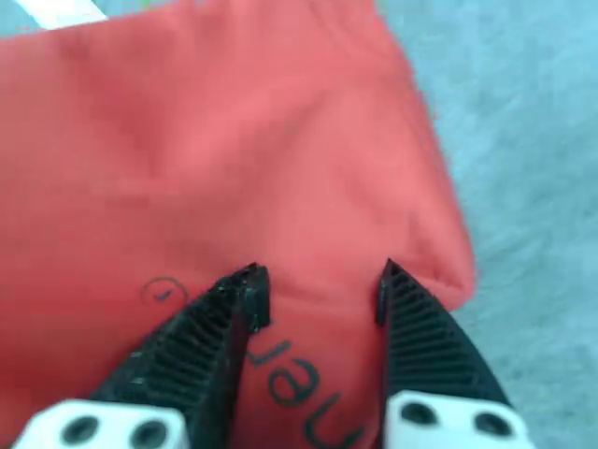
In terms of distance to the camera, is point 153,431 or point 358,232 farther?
point 358,232

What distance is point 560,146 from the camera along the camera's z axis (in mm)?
143

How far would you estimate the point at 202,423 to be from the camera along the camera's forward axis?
0.267 feet

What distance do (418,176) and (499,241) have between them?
0.135 feet

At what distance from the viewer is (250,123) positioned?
12.8cm

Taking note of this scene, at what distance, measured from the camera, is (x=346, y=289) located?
0.425ft

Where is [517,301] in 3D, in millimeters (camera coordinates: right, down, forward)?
(78, 29, 149)

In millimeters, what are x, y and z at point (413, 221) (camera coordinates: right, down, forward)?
(37, 1, 131)

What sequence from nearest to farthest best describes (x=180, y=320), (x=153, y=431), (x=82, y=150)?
(x=153, y=431)
(x=180, y=320)
(x=82, y=150)

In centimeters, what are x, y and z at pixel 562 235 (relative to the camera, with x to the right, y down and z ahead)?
(9.3, 0.6, 14.7)

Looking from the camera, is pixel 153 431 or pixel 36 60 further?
pixel 36 60

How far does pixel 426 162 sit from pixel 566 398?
0.104 meters

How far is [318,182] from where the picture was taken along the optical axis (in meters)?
0.130

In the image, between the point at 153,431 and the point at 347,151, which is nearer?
the point at 153,431

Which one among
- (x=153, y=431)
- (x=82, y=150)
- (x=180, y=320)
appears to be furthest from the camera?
(x=82, y=150)

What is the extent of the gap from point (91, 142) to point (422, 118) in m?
0.102

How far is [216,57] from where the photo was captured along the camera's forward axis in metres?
0.129

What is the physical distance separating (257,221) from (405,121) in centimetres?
5.5

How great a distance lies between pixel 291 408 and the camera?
122 mm

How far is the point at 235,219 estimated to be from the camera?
5.08 inches

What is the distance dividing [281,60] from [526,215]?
9.7 centimetres

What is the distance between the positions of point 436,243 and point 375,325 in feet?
0.104

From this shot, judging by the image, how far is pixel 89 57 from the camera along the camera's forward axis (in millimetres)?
127
